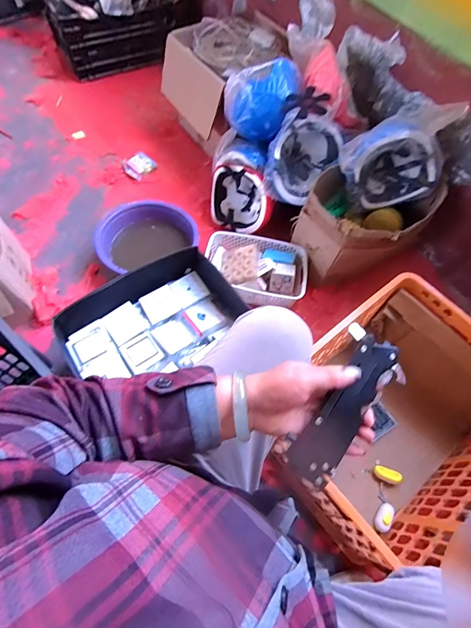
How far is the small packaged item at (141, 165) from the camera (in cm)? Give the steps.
Endpoints: (127, 175), (151, 158)
Actual span ~ 11.2 cm
Span in pixels = sqrt((151 - 127)**2 + (175 - 158)**2) = 29 px
Focal length ~ 340 px
Distance from the camera = focal length * actual span / span in pixels = 340 * 11.2 / 29 = 131.3 cm
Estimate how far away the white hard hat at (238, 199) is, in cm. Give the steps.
Endpoints: (242, 165), (242, 233)
Actual span ~ 22.7 cm
Span in pixels = 233 - 165 = 68 px
Distance from the camera = focal length * actual span / span in pixels = 340 * 22.7 / 68 = 113.5 cm
